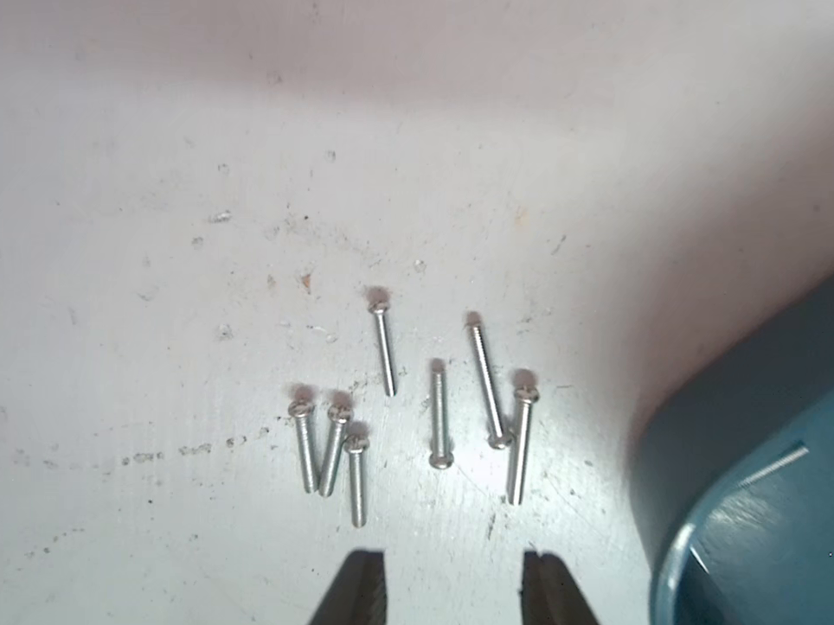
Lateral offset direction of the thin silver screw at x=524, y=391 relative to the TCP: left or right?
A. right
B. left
A.
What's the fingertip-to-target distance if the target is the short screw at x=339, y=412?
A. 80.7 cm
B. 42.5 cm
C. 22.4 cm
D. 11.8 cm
D.
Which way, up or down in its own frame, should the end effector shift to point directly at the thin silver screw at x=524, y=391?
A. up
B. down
B.
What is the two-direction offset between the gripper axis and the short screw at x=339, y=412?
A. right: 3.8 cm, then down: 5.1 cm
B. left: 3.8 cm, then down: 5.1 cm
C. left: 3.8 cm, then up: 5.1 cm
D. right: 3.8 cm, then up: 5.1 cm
B.
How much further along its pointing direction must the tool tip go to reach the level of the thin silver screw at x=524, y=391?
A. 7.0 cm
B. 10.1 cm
B.
